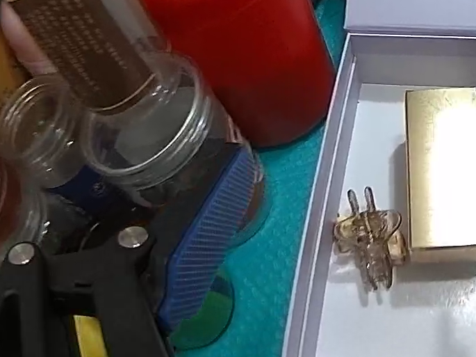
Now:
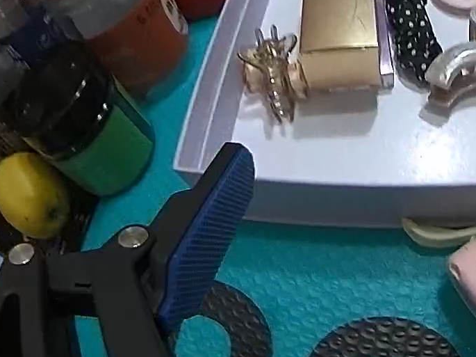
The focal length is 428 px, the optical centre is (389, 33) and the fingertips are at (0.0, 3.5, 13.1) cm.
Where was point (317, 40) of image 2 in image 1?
[428, 234]
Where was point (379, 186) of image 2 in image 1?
out of view
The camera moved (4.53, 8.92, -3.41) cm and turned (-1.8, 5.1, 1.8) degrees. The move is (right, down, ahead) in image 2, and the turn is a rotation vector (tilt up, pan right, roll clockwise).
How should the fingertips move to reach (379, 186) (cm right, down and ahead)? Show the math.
Same point in image 1: out of view, so can't triangulate
Estimated depth ≈ 17.7 cm
Right of the camera ≈ -0.4 cm
Down from the camera ≈ 6.6 cm
From the fingertips = (right, down, depth) − fingertips = (-0.4, 6.6, 17.7) − (0.0, 3.5, 13.1) = (-0.4, 3.1, 4.6) cm
If I closed now, would that point be between the fingertips? no
